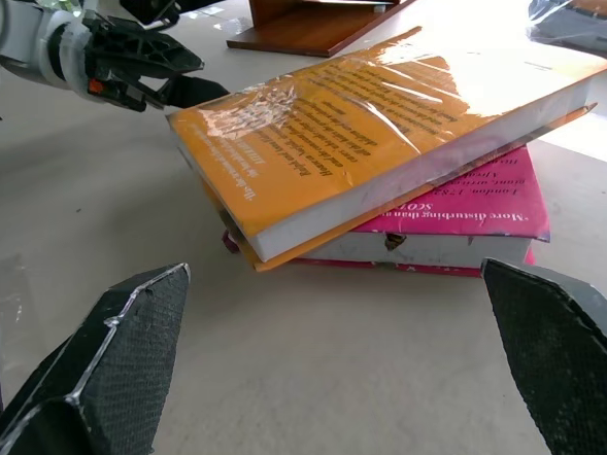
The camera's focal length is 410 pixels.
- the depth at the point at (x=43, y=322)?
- I'd say 22.2 cm.
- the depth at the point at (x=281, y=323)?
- I'd say 20.0 cm.
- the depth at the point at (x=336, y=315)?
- I'd say 19.9 cm.
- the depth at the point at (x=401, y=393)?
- I'd say 16.6 cm.
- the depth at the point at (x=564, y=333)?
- I'd say 7.0 cm.
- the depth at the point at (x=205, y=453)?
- I'd say 15.8 cm.
